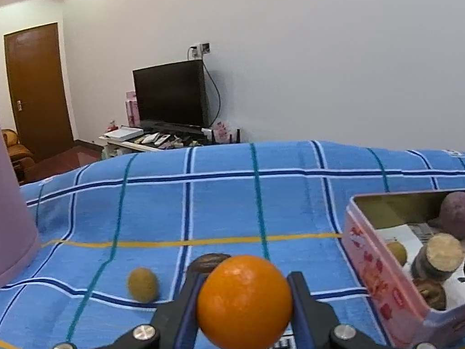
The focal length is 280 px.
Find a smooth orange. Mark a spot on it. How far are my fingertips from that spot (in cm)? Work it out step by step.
Where the fingertips would meet: pixel (244, 282), depth ≈ 13.1 cm
Smooth orange: pixel (245, 297), depth ≈ 9.1 cm
Forward = object depth - fingertip depth = 9.1 - 13.1 = -4.0 cm
Right of the fingertips ≈ 0.1 cm
Down from the fingertips ≈ -0.5 cm
Straight-line distance = √(forward² + right² + down²) = √((-4.0)² + 0.1² + (-0.5)²) = 4.0 cm
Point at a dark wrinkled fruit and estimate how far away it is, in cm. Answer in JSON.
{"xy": [205, 263], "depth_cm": 21.0}
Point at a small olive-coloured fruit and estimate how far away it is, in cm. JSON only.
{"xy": [142, 279], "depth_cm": 20.2}
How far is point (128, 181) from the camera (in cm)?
30.6
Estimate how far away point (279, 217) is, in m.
0.287
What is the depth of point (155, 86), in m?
1.770
